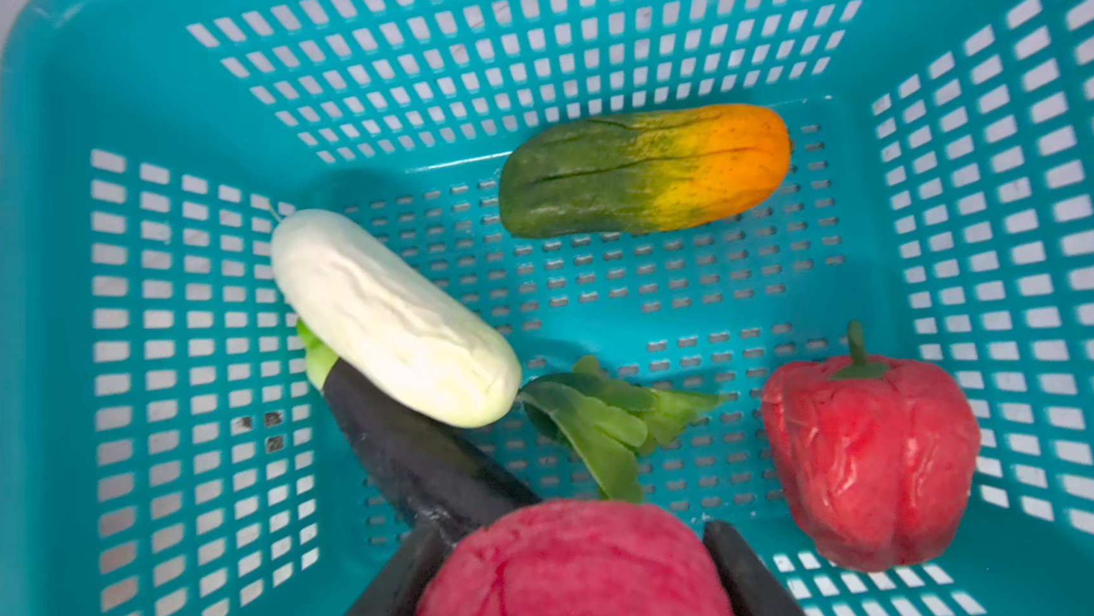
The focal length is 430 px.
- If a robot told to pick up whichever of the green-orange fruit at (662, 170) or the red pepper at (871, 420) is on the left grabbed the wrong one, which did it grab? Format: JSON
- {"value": "the red pepper"}
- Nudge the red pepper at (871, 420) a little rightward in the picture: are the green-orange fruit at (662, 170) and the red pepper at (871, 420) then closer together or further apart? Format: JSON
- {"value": "further apart"}
